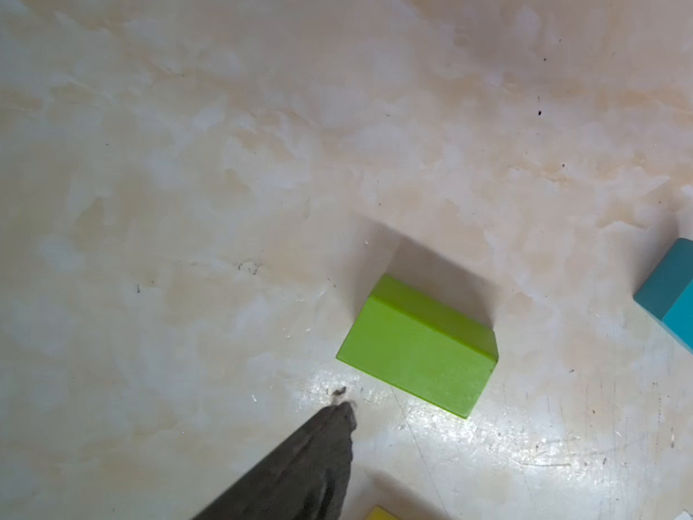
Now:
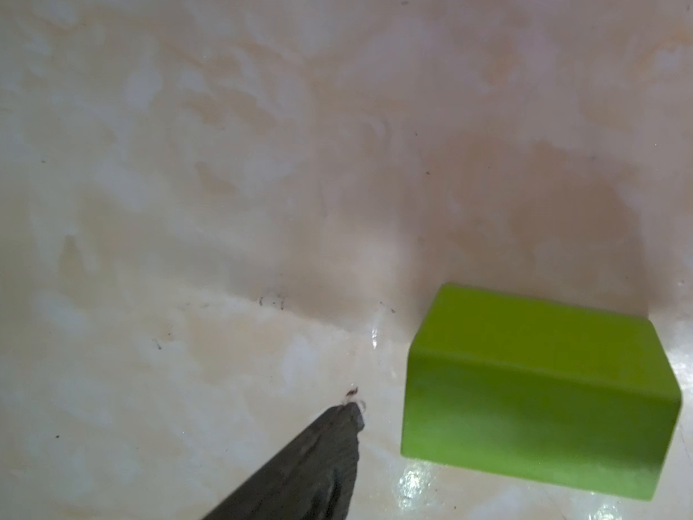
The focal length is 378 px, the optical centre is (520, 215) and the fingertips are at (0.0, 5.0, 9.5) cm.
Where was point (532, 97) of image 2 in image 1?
[446, 176]
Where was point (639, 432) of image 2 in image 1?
[471, 375]
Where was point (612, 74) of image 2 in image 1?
[488, 174]
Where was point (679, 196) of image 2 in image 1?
[514, 241]
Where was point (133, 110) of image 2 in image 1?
[195, 129]
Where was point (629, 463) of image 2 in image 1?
[462, 392]
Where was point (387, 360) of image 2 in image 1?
[321, 320]
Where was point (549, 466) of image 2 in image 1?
[419, 385]
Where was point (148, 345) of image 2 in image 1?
[129, 288]
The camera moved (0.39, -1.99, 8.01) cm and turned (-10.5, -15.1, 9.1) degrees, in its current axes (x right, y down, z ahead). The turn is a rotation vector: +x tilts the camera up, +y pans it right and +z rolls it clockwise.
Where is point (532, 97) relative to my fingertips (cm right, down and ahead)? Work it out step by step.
In image 1: (446, 176)
Lens distortion: small, but non-square pixels can throw off triangulation
Estimated depth ≈ 9.0 cm
Right of the camera ≈ 0.3 cm
Down from the camera ≈ -2.6 cm
Offset = (right, down, depth) - fingertips = (0.3, -2.6, 9.0) - (0.0, 5.0, 9.5) = (0.3, -7.6, -0.5) cm
Between the fingers? no
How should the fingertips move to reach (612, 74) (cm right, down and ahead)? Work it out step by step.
In image 1: (488, 174)
Lens distortion: small
Corrected for the turn = (488, 174) rotated by (10.5, 15.1, -9.1) degrees = (577, 99)
Disparity in x = 577 - 612 = -35 px
Pixels from centre = 577 - 520 = 57 px
Depth = (focal length * move right - pixels from centre * move ahead) / disparity = (378 * 0.39 - 57 * 8.01) / (-35) = (147.42 - 456.57) / (-35) = -309.15 / (-35) = 8.8 cm
Right of the camera ≈ 2.2 cm
Down from the camera ≈ -3.1 cm
Offset = (right, down, depth) - fingertips = (2.2, -3.1, 8.8) - (0.0, 5.0, 9.5) = (2.2, -8.1, -0.7) cm
Between the fingers? no
